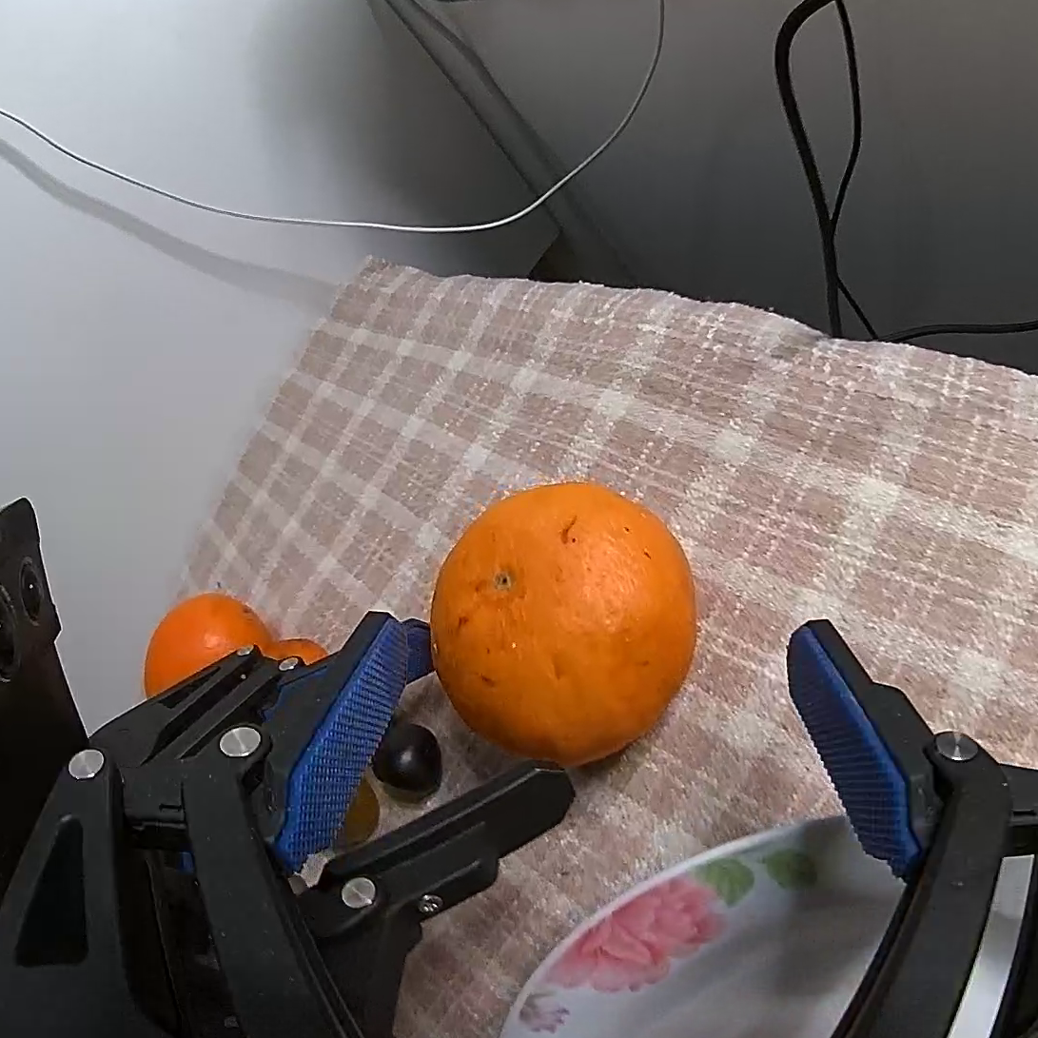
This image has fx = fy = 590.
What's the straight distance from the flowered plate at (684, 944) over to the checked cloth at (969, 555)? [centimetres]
12.2
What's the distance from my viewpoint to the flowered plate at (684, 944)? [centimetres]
10.1
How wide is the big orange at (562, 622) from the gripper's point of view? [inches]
2.6
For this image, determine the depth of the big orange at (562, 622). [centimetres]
12.2
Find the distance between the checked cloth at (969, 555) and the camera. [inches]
5.3
